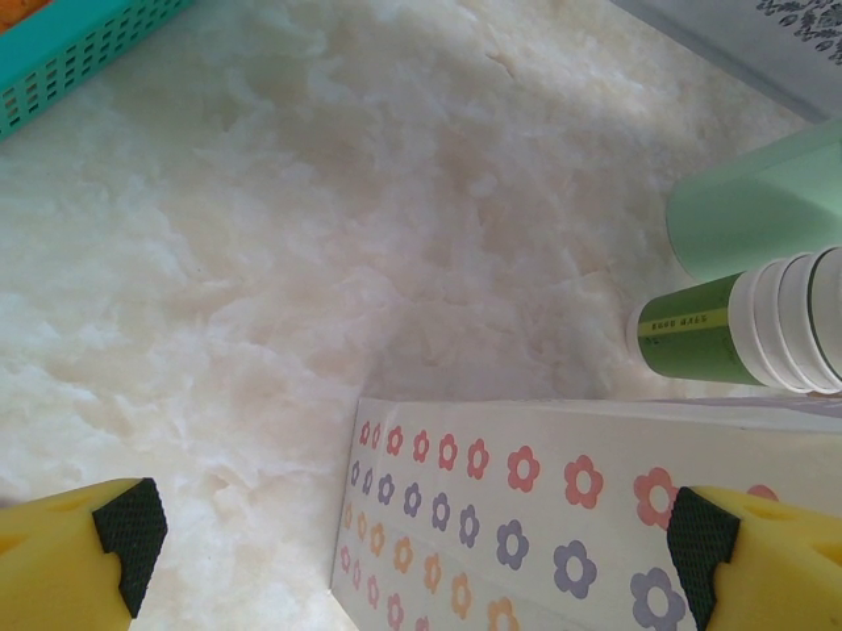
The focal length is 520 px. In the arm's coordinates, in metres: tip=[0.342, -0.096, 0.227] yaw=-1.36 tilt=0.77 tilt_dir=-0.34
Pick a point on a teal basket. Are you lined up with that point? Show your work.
Teal basket: pixel (71, 38)
Spot straight below the gripper: (238, 445)
Error right in the image ≈ -0.081 m
Error up in the image ≈ 0.146 m
Image right, in the arm's axes = (cos(yaw), sin(yaw)) = (cos(-1.36), sin(-1.36)) = (0.209, -0.978)
Image up, in the arm's axes = (-sin(yaw), cos(yaw)) = (0.978, 0.209)
Move = error right × image right + error up × image up = -0.081 × (0.209, -0.978) + 0.146 × (0.978, 0.209) = (0.126, 0.110) m
New position = tip + move = (0.342, -0.096) + (0.126, 0.110) = (0.468, 0.014) m
Length of the move = √(0.126² + 0.110²) = 0.167 m
Lined up (within 0.02 m)? 0.167 ≥ 0.02, so no
